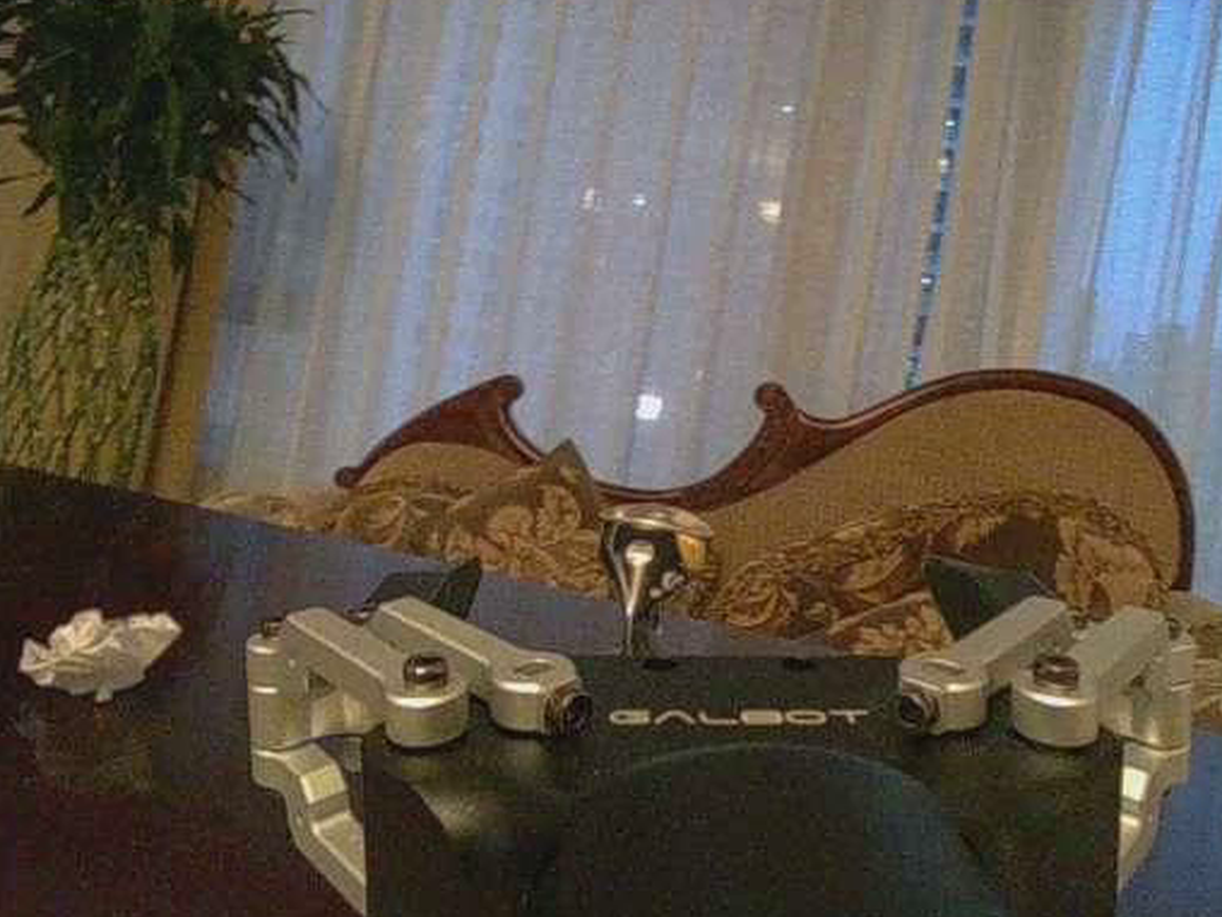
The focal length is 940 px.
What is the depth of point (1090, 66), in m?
2.424
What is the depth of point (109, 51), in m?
1.961
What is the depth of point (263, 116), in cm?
227.9
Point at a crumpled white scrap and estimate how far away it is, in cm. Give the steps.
Location: (99, 651)
Edges: (22, 653), (159, 658)
Apparent size = √((159 − 22)² + (658 − 653)²) = 137 px
Real size ≈ 5.2 cm
Distance from the camera = focal length × real size ÷ apparent size = 940 × 5.2 ÷ 137 = 35.7 cm
